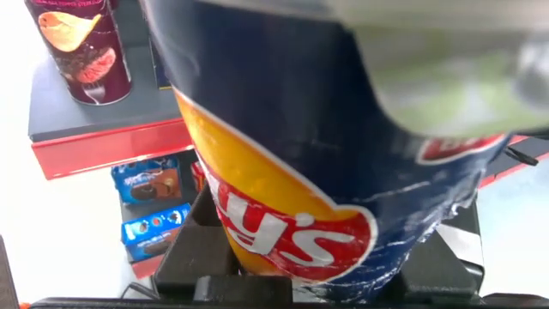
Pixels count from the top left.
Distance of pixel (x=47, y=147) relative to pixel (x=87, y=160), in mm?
approx. 34mm
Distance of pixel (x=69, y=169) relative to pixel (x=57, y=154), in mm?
approx. 18mm
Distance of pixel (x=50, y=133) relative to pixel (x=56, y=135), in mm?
approx. 5mm
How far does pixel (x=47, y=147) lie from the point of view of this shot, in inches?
approx. 10.4in
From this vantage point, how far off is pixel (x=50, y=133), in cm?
approx. 26.4cm
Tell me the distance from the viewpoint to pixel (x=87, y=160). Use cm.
approx. 27.9cm
